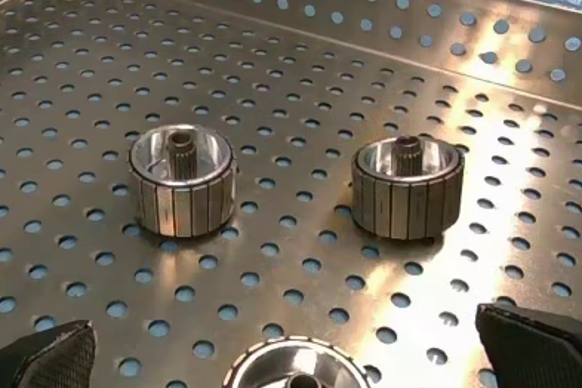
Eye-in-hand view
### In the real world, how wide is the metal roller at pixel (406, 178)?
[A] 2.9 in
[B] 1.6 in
B

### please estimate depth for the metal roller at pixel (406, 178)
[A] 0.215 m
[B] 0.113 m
A

